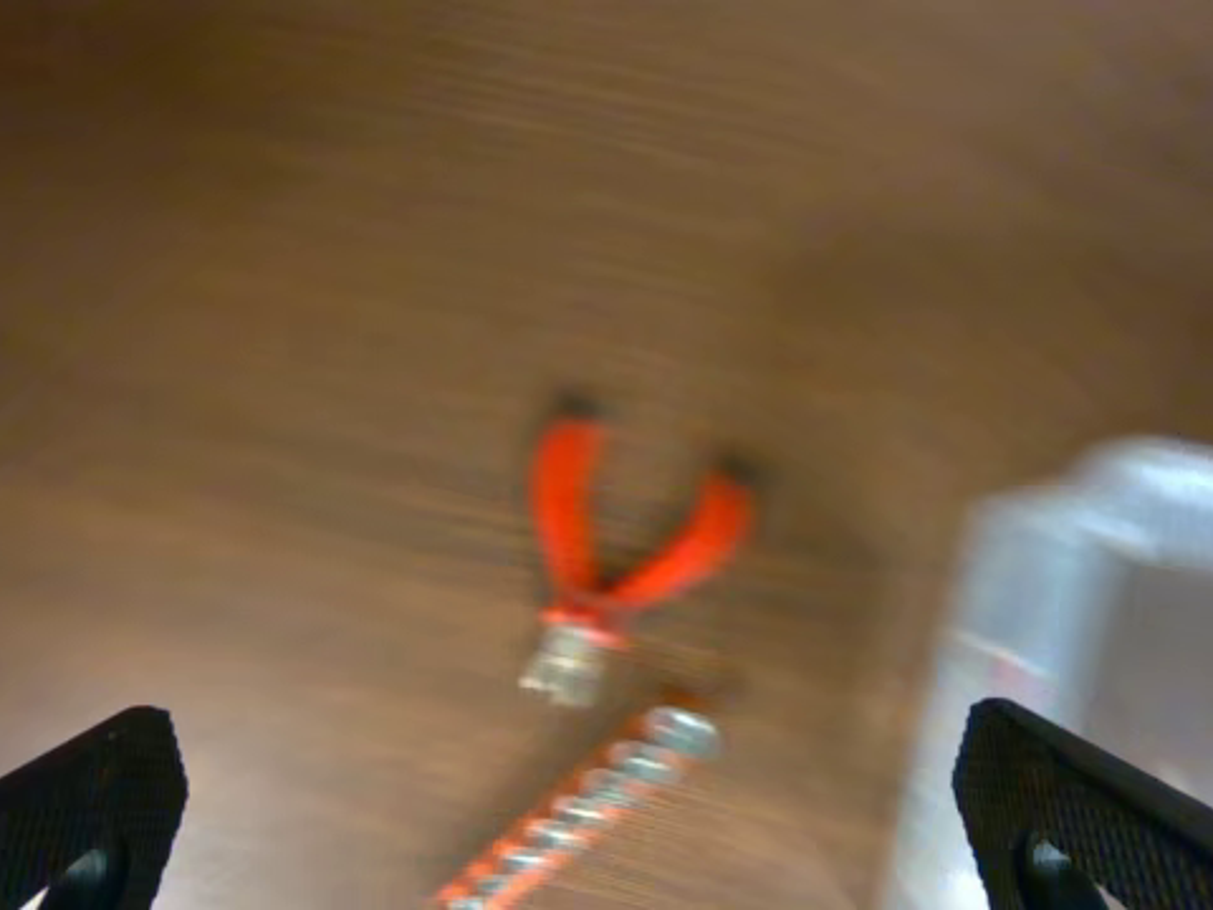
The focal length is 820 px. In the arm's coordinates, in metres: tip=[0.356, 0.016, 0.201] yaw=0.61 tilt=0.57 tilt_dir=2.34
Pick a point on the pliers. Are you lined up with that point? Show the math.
Pliers: at (592, 610)
Spot straight below the gripper: (631, 612)
Gap right in the image ≈ -0.014 m
Gap up in the image ≈ 0.001 m
Image right, in the arm's axes = (cos(yaw), sin(yaw)) = (cos(0.61), sin(0.61)) = (0.820, 0.573)
Image up, in the arm's axes = (-sin(yaw), cos(yaw)) = (-0.573, 0.820)
Move = gap right * image right + gap up * image up = -0.014 * (0.820, 0.573) + 0.001 * (-0.573, 0.820) = (-0.012, -0.007) m
Goal = tip + move = (0.356, 0.016) + (-0.012, -0.007) = (0.344, 0.009) m
Length of the move = sqrt((-0.012)^2 + (-0.007)^2) = 0.014 m
Lined up (within 0.02 m)? 0.014 < 0.02, so yes
